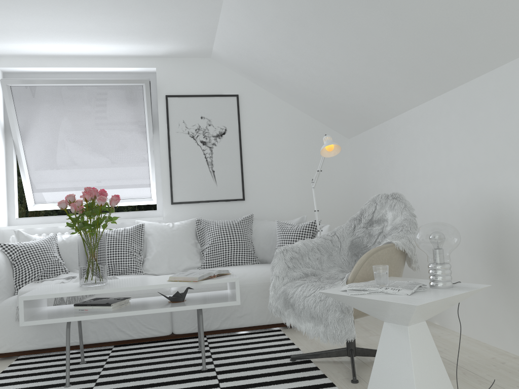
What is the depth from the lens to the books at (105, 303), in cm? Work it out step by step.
Edge pixels: (75, 303), (129, 302)
Real size across the view: about 32.3 cm
Apparent size = sqrt((129 - 75)^2 + (303 - 302)^2) = 54 px
Focal length: about 450 px
Depth = focal length * real size / apparent size = 450 * 32.3 / 54 = 269.2 cm
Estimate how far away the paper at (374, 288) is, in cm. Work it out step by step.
Edge pixels: (341, 288), (425, 288)
Real size across the view: about 35.9 cm
Apparent size = 425 - 341 = 84 px
Depth = focal length * real size / apparent size = 450 * 35.9 / 84 = 192.3 cm
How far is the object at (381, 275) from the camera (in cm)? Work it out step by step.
Edge pixels: (380, 264), (380, 286)
Real size across the view: about 9.3 cm
Apparent size = 286 - 264 = 22 px
Depth = focal length * real size / apparent size = 450 * 9.3 / 22 = 190.2 cm
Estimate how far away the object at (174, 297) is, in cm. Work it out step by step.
Edge pixels: (159, 293), (192, 287)
Real size across the view: about 20.6 cm
Apparent size = sqrt((192 - 159)^2 + (293 - 287)^2) = 34 px
Depth = focal length * real size / apparent size = 450 * 20.6 / 34 = 272.6 cm
